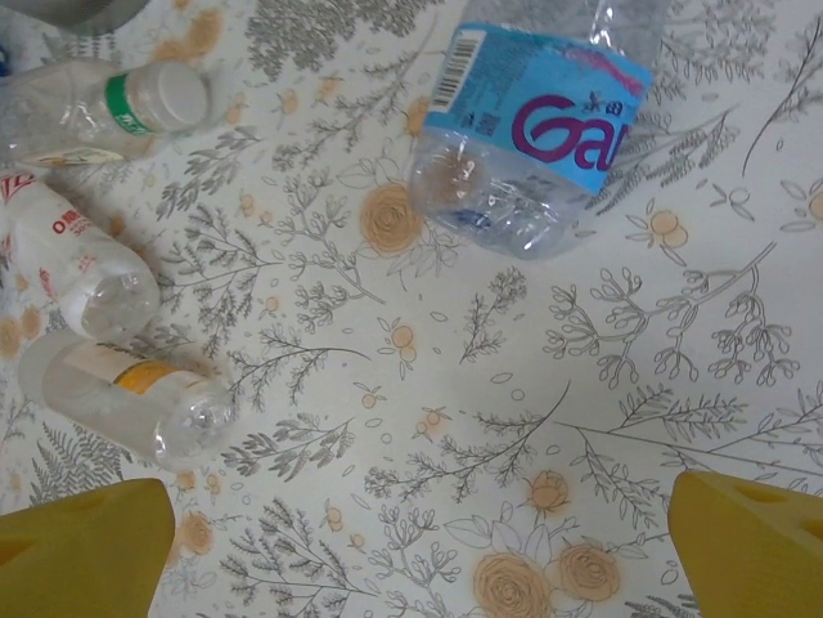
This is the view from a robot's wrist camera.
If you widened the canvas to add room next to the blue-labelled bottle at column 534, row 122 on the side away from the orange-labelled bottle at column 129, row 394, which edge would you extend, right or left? right
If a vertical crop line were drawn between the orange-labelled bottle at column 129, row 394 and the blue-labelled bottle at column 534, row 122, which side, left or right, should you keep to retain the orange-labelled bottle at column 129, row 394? left
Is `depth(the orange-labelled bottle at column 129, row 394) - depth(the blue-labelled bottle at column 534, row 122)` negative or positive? positive
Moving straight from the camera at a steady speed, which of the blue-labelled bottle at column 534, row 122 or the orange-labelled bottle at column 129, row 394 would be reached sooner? the blue-labelled bottle
